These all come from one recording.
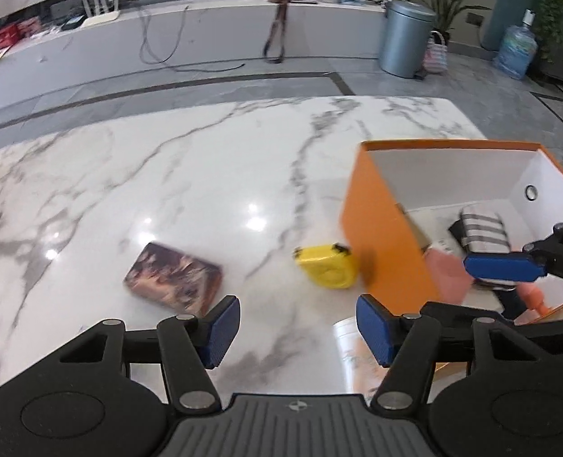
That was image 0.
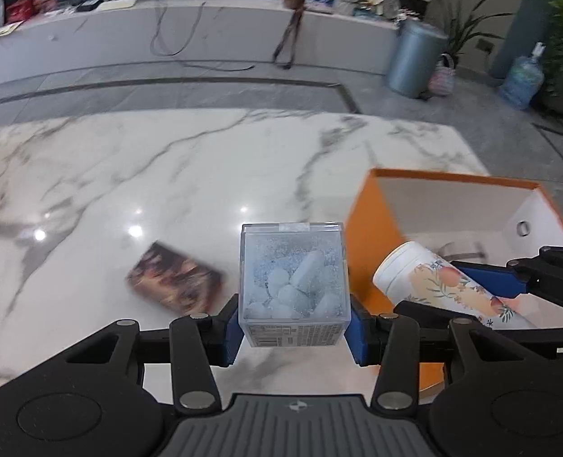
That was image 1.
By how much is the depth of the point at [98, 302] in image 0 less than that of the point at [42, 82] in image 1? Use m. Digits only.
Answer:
0.981
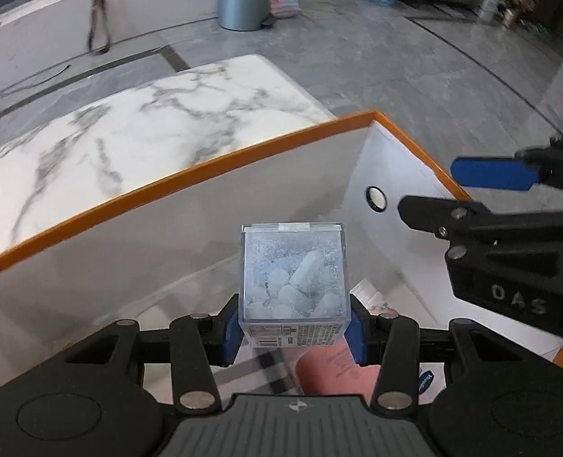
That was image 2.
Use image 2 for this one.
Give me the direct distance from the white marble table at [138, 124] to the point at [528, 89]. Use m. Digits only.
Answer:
2.231
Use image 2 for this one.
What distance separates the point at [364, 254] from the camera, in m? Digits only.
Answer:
0.291
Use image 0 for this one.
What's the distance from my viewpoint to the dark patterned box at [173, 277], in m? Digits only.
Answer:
0.314
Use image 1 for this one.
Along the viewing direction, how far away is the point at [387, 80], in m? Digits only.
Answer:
1.668
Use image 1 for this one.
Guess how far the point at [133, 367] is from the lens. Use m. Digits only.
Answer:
0.075
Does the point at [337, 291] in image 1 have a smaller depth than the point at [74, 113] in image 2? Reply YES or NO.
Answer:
YES
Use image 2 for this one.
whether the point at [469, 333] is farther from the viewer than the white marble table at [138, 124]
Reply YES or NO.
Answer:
NO
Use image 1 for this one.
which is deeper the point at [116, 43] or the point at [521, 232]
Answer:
point at [116, 43]
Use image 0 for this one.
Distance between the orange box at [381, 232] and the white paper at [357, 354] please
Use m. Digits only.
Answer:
0.110
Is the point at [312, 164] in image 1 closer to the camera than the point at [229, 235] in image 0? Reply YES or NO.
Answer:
NO
